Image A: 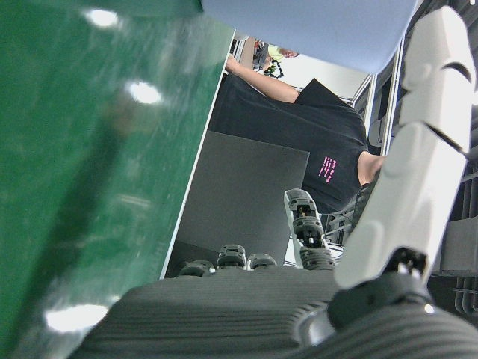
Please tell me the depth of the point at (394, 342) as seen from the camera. 63 millimeters
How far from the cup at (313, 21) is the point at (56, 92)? 116 millimeters
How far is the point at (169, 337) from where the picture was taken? 78 millimeters
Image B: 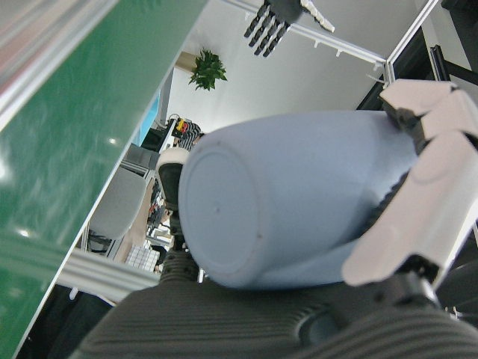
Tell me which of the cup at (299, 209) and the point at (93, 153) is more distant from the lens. the point at (93, 153)
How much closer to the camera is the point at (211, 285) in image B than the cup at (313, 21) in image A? 51 millimeters
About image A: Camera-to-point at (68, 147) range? 91 millimeters
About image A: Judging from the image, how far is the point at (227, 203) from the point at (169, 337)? 540 millimeters
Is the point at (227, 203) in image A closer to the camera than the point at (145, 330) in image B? no
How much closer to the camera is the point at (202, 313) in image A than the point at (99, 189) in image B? 395 millimeters
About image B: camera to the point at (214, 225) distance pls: 110 millimeters
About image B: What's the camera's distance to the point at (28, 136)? 275 millimeters
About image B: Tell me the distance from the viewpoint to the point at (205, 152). 109 millimeters
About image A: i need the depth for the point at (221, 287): 93 millimeters
